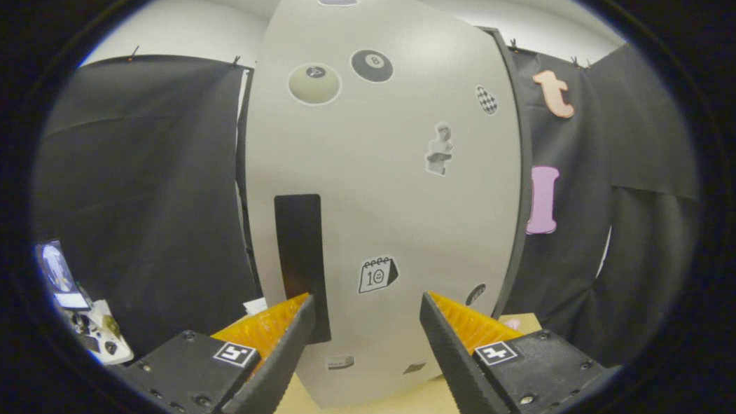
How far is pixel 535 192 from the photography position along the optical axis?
0.792m

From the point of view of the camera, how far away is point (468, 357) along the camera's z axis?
0.224 ft

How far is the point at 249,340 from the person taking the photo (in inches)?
3.13

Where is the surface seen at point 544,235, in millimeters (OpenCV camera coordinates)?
(800, 138, 806)

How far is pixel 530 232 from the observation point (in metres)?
0.824

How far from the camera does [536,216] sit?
2.637 feet

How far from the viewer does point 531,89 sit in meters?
0.701

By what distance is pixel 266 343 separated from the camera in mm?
80

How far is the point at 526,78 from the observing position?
2.277 feet

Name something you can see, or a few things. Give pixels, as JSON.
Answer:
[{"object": "narrow black rectangular handle strip", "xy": [300, 262]}, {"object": "calendar sticker", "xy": [377, 275]}]

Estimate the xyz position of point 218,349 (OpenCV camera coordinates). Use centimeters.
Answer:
(-6.0, 6.5, 6.0)
